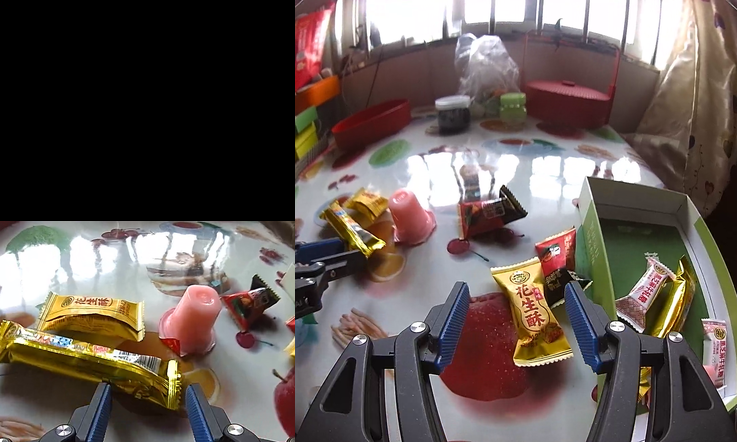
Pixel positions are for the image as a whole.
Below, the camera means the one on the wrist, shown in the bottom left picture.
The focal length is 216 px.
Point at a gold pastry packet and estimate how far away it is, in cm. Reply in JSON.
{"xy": [91, 316], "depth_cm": 14.3}
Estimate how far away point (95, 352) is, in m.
0.12
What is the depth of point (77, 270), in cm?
20.1
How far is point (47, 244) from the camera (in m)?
0.23
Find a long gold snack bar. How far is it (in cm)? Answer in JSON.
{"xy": [82, 356], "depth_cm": 12.0}
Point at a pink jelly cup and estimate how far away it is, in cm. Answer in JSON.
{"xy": [194, 318], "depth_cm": 13.9}
